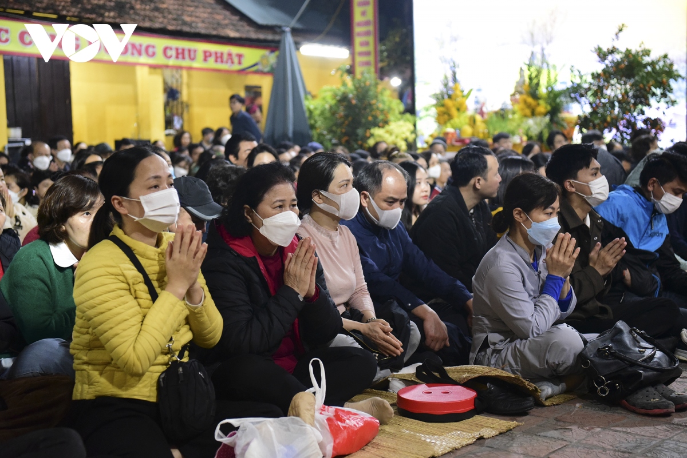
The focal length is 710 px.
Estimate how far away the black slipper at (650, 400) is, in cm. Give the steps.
Edge pixels: (620, 403), (674, 407)
True size across the line of sight ~ 30.3 cm
Size in the image = sqrt((674 - 620)**2 + (407 - 403)**2) = 54 px
Distance from the camera = focal length * true size / size in the image = 710 * 30.3 / 54 = 398.4 cm
